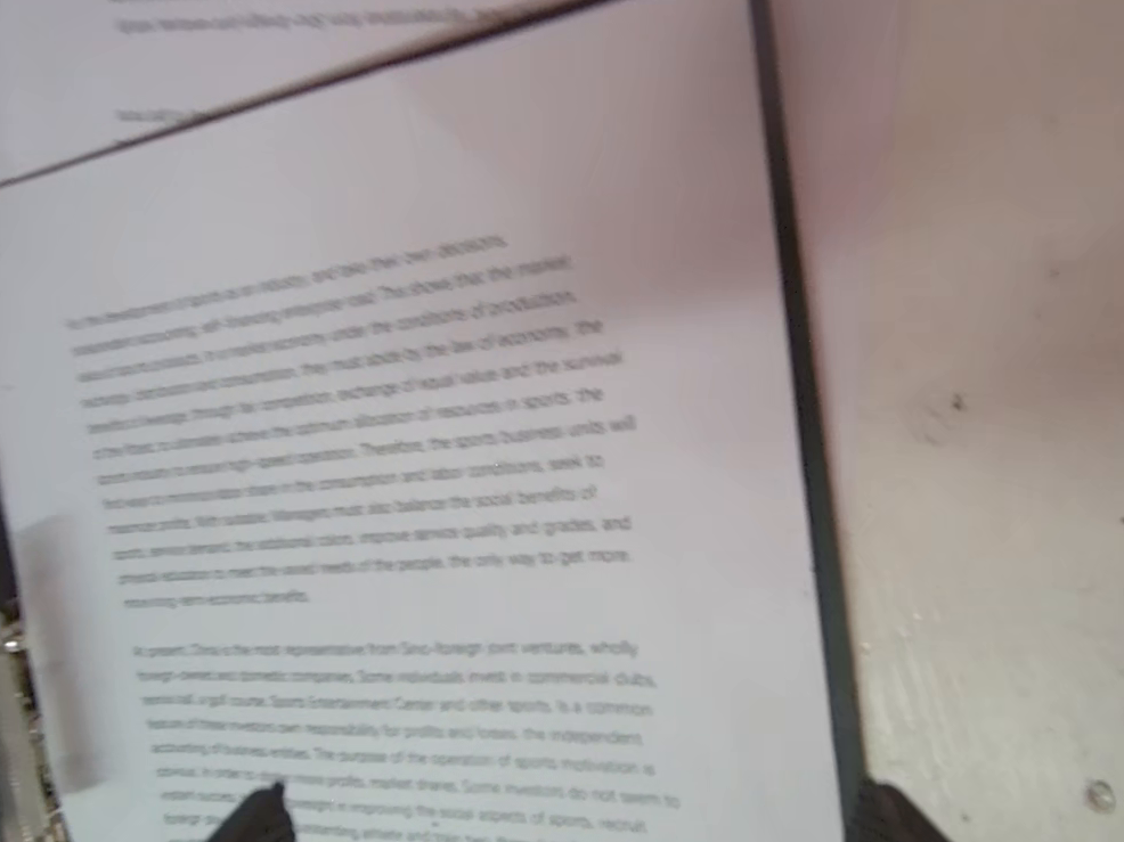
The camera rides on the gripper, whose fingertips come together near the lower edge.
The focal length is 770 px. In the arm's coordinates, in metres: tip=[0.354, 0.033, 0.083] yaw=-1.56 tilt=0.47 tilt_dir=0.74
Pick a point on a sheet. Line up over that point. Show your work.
Sheet: pixel (379, 342)
Spot straight below the gripper: (663, 611)
Gap right in the picture ≈ -0.065 m
Gap up in the picture ≈ 0.052 m
Picture right, in the arm's axes = (cos(yaw), sin(yaw)) = (cos(-1.56), sin(-1.56)) = (0.011, -1.000)
Picture up, in the arm's axes = (-sin(yaw), cos(yaw)) = (1.000, 0.011)
Move = gap right * picture right + gap up * picture up = -0.065 * (0.011, -1.000) + 0.052 * (1.000, 0.011) = (0.051, 0.066) m
New position = tip + move = (0.354, 0.033) + (0.051, 0.066) = (0.405, 0.099) m
Length of the move = sqrt(0.051^2 + 0.066^2) = 0.083 m
Lined up already (within 0.02 m)? 0.083 >= 0.02, so no
